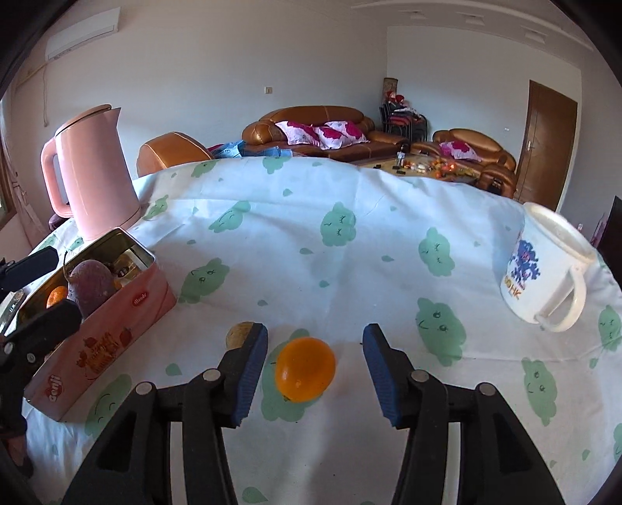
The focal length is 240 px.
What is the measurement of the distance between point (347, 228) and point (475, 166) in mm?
3020

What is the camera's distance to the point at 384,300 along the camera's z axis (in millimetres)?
196

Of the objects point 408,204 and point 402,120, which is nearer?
point 408,204

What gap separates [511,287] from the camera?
17.8cm

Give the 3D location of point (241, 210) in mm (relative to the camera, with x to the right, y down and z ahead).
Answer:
(-99, -78, 310)

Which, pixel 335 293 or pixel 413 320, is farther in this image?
pixel 335 293

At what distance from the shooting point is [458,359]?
0.146 metres

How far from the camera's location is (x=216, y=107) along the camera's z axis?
1947mm

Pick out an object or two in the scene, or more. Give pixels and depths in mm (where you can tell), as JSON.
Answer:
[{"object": "large purple-red round fruit", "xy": [90, 286]}, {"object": "counter", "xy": [350, 272], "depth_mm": 224}, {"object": "round orange citrus fruit", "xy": [305, 368], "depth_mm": 124}]

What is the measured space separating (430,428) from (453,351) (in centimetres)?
12.9

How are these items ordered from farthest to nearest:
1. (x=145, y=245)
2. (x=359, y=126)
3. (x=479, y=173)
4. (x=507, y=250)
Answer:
(x=359, y=126)
(x=479, y=173)
(x=145, y=245)
(x=507, y=250)

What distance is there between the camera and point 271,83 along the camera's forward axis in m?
2.166

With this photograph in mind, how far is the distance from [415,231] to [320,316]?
0.162 metres

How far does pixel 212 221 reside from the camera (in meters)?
0.311

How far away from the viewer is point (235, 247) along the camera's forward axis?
259mm

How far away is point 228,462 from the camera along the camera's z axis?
0.317 ft

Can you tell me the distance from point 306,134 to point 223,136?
92.4 cm

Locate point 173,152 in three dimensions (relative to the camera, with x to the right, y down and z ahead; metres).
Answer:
(-0.778, -0.637, 1.039)
